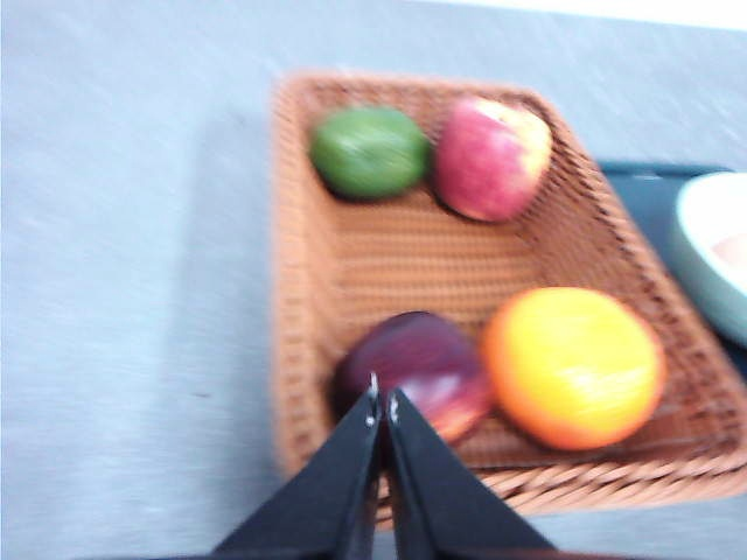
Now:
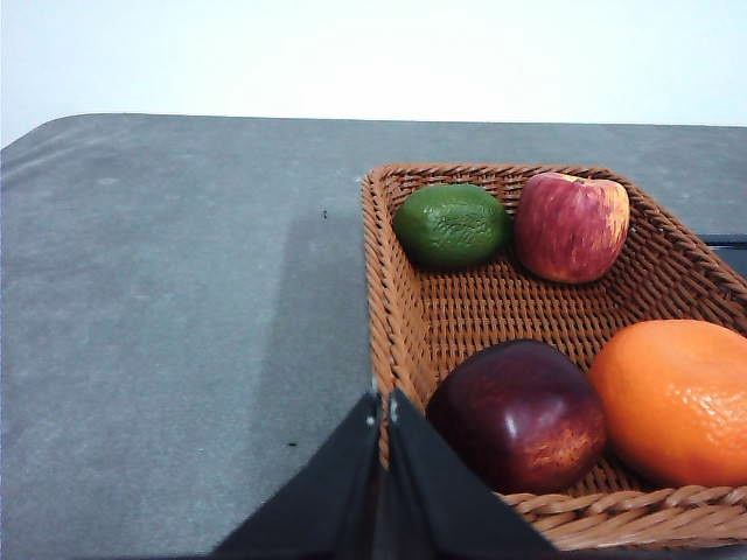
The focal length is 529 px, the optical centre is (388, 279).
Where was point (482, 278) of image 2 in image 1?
[399, 209]
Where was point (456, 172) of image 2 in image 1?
[380, 88]
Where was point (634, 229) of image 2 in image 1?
[554, 166]
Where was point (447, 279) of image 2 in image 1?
[364, 209]
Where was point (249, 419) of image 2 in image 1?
[157, 368]
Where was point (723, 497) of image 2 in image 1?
[579, 476]
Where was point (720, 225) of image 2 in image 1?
[641, 147]
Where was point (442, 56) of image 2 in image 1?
out of view
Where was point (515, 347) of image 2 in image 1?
[414, 325]
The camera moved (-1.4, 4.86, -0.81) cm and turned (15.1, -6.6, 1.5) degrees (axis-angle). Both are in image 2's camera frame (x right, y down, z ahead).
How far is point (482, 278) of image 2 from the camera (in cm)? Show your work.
In image 1: (399, 209)
Lens distortion: small
Corrected for the turn = (399, 209) rotated by (-15.1, 6.6, -1.5) degrees = (461, 348)
Disparity in y = 348 - 278 = 70 px
Pixels from centre = 348 - 279 = 69 px
Depth = (focal length * move down - pixels from centre * move ahead) / disparity = (529 * 4.86 - 69 * (-0.81)) / 70 = (2570.94 - (-55.89)) / 70 = 2626.83 / 70 = 37.5 cm
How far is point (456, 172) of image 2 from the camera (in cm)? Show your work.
In image 1: (380, 88)
Lens distortion: small
Corrected for the turn = (380, 88) rotated by (-15.1, 6.6, -1.5) degrees = (437, 234)
Disparity in y = 234 - 172 = 62 px
Pixels from centre = 234 - 279 = -45 px
Depth = (focal length * move down - pixels from centre * move ahead) / disparity = (529 * 4.86 - (-45) * (-0.81)) / 62 = (2570.94 - 36.45) / 62 = 2534.49 / 62 = 40.9 cm
